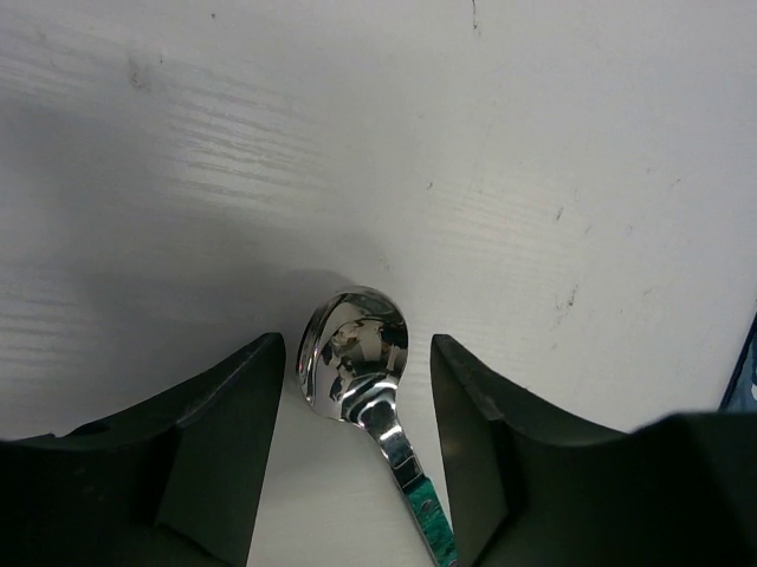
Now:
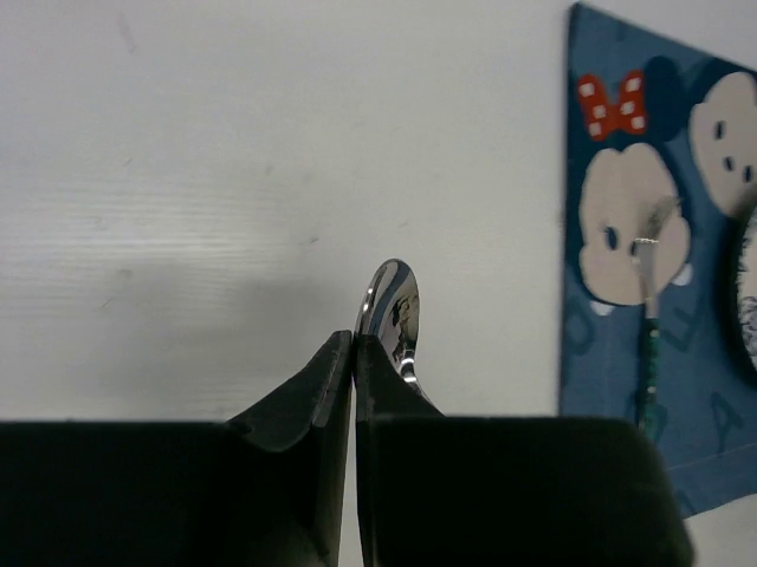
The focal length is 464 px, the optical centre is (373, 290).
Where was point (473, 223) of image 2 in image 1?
[672, 300]
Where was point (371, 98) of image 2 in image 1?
[634, 152]
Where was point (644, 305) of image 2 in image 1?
out of view
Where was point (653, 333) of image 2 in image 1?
out of view
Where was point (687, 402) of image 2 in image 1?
out of view
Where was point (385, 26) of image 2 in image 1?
[670, 63]
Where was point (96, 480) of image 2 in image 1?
on the gripper
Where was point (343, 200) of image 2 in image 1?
[577, 269]
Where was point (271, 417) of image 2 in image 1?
on the gripper
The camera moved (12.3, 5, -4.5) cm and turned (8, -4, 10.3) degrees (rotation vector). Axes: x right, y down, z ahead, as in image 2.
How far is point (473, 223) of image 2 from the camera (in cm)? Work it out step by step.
Match in image 1: (672, 300)
Lens distortion: small
Corrected for the turn = (672, 300) rotated by (-8, 4, -10.3) degrees = (724, 307)
Disparity in x = 724 − 473 = 251 px
Pixels from centre = 724 − 373 = 351 px
Depth = (focal length × move right − pixels from centre × move ahead) / disparity = (464 × 12.3 − 351 × (-4.5)) / 251 = (5707.2 − (-1579.5)) / 251 = 7286.7 / 251 = 29.0 cm
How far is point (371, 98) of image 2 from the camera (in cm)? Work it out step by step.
Match in image 1: (634, 152)
Lens distortion: small
Corrected for the turn = (634, 152) rotated by (-8, 4, -10.3) degrees = (643, 169)
Disparity in x = 643 − 371 = 272 px
Pixels from centre = 643 − 373 = 270 px
Depth = (focal length × move right − pixels from centre × move ahead) / disparity = (464 × 12.3 − 270 × (-4.5)) / 272 = (5707.2 − (-1215)) / 272 = 6922.2 / 272 = 25.4 cm
